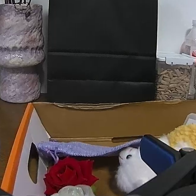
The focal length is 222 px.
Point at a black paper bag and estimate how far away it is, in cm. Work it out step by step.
Location: (103, 35)
Opposite edges: (47, 35), (157, 37)
Apparent size = sqrt((157 - 47)**2 + (37 - 35)**2) = 110 px
Actual size ~ 25.2 cm
Distance = focal length * actual size / apparent size = 222 * 25.2 / 110 = 50.9 cm
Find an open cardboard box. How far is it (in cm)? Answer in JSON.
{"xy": [119, 118], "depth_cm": 35.4}
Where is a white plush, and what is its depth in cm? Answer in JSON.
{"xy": [132, 172], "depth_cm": 21.0}
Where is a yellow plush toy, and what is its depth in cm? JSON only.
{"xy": [190, 140], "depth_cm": 20.5}
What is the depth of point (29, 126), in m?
0.282
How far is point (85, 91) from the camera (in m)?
0.514
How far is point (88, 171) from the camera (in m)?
0.228
